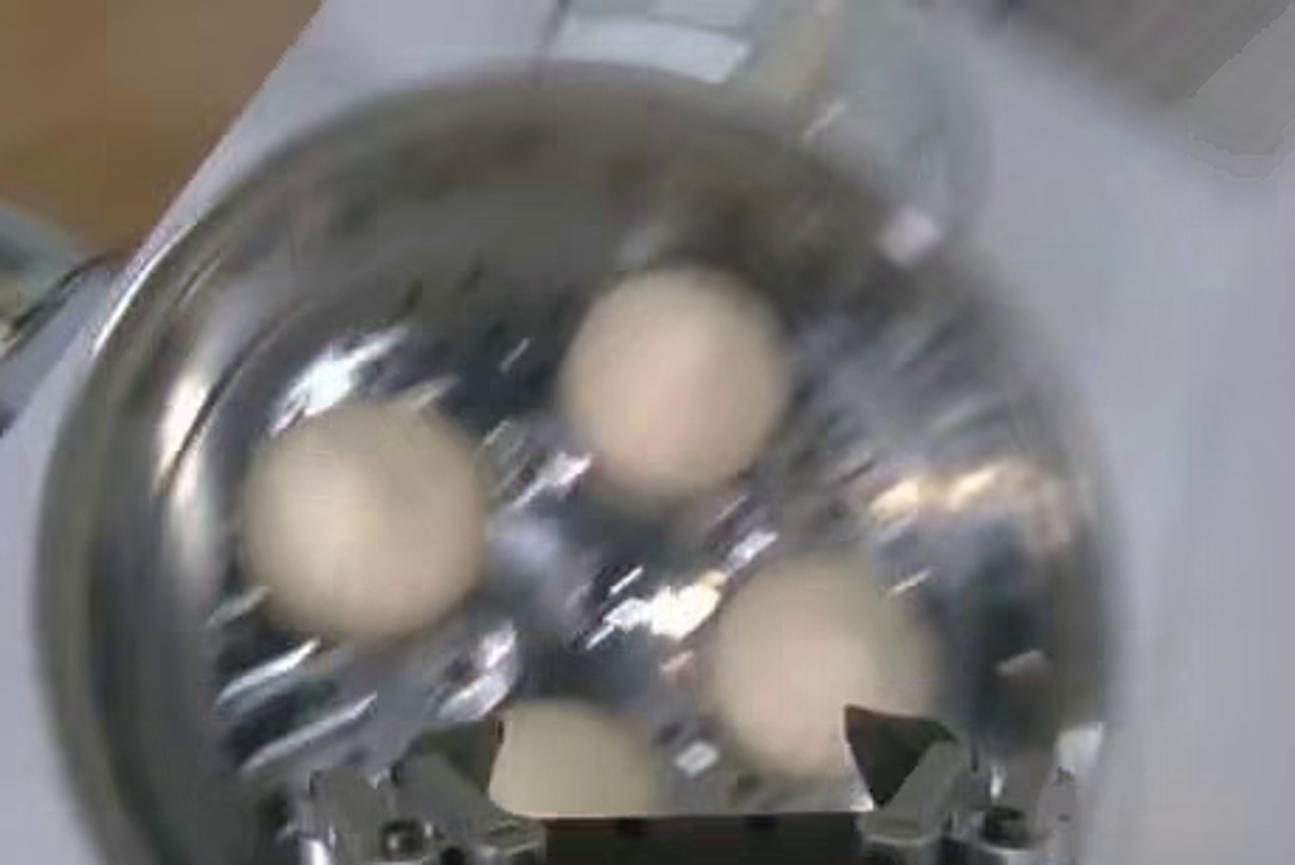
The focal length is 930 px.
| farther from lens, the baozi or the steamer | The baozi. |
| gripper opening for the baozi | 77 mm. |
